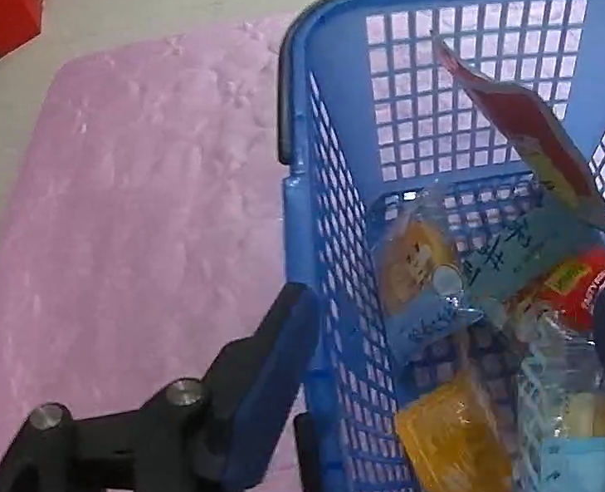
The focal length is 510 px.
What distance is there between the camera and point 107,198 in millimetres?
337

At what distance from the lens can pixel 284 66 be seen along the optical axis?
188mm

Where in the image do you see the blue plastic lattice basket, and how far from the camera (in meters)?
(312, 180), 0.165 meters

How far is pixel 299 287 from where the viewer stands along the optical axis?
0.378 feet

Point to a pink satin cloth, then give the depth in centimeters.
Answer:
(129, 180), 34.1 centimeters

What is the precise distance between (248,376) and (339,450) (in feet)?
0.15

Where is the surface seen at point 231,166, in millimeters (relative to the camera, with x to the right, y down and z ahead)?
(-47, -49, 328)

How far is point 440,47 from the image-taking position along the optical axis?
216mm

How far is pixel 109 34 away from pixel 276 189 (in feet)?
3.63

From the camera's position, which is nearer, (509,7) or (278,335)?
(278,335)

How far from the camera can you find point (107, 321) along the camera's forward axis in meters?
0.29

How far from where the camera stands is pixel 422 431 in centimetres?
18.5

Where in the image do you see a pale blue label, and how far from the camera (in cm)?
(569, 455), 15.3 cm

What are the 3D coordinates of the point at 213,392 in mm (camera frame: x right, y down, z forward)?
(-17, 26, 87)

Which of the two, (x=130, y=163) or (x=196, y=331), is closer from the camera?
(x=196, y=331)

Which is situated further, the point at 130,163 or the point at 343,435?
the point at 130,163

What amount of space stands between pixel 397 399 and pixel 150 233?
18.0 cm

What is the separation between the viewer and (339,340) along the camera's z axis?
154mm

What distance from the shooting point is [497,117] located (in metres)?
0.19

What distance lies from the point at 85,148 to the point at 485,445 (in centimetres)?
33.6

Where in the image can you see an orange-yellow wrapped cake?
[453,455]
